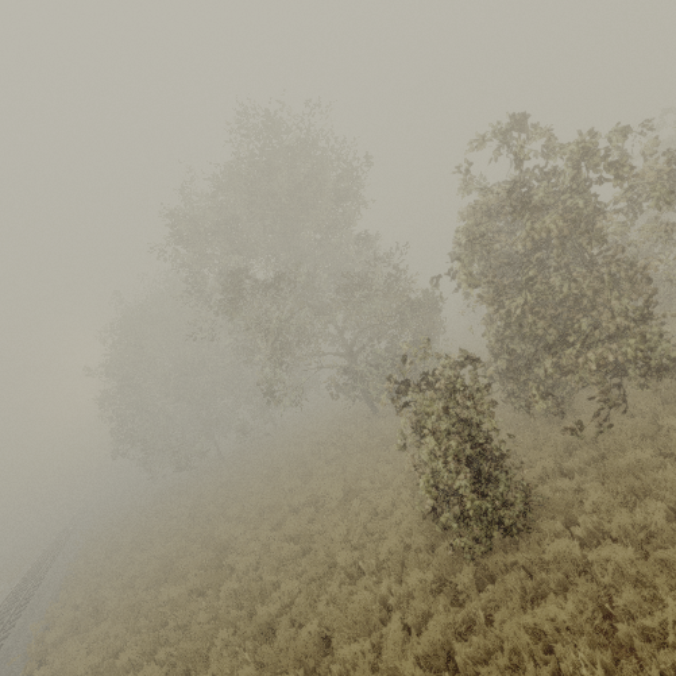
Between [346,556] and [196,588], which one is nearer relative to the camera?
[346,556]

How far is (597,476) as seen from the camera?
938 centimetres

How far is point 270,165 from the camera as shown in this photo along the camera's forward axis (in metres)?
20.6

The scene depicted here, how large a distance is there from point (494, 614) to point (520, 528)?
135cm

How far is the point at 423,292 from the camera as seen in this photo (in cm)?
2034

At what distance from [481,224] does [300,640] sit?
32.4 feet

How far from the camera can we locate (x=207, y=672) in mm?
9146

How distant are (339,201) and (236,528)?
15318 mm

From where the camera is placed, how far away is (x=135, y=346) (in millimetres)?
32831

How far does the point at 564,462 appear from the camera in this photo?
1049 centimetres

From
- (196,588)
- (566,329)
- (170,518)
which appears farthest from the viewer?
(170,518)

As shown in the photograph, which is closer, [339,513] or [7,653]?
[339,513]

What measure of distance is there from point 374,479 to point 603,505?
921cm

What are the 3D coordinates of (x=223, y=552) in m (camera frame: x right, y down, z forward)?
(-4.22, 7.73, 15.89)

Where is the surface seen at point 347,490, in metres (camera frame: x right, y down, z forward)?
(0.28, 5.51, 16.13)

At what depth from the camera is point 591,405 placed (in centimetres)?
1261

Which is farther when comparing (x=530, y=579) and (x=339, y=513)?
(x=339, y=513)

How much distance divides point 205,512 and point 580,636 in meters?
19.9

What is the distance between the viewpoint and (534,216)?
10.1 m

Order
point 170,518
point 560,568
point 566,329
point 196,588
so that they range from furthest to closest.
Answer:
point 170,518
point 196,588
point 566,329
point 560,568

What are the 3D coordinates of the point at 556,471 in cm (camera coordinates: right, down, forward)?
(482, 294, 1012)

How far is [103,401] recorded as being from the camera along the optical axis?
3482 centimetres

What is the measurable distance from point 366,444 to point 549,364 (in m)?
11.2
